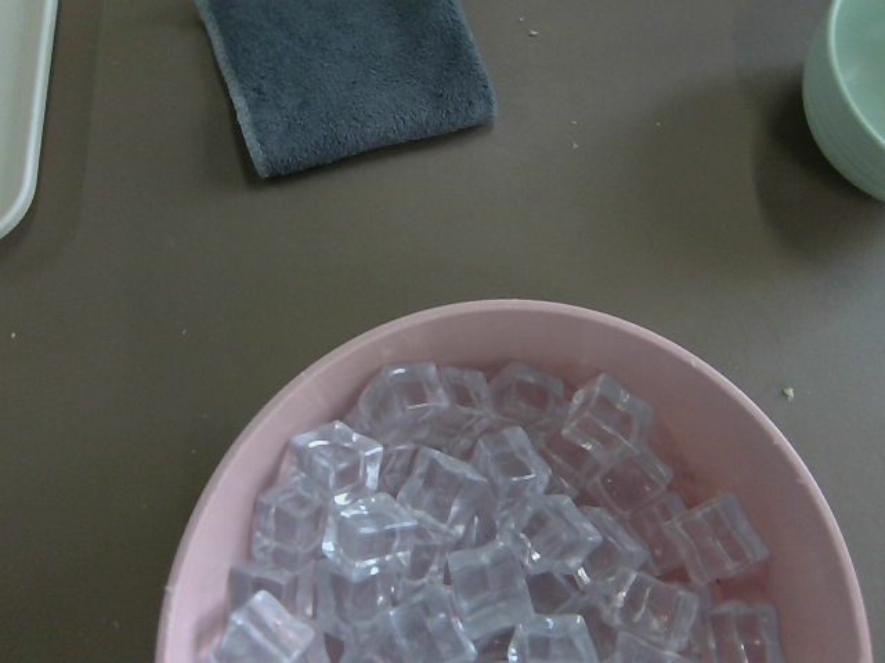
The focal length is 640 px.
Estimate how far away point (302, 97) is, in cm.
31.2
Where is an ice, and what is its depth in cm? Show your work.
Location: (716, 542)
Edge pixels: (683, 558), (750, 522)
Size in pixels = sqrt((750 - 683)**2 + (558 - 522)**2) = 76 px
Physical size ~ 2.7 cm
Depth = focal length * physical size / size in pixels = 640 * 2.7 / 76 = 22.7 cm
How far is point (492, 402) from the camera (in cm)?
24.0
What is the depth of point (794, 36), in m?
0.350
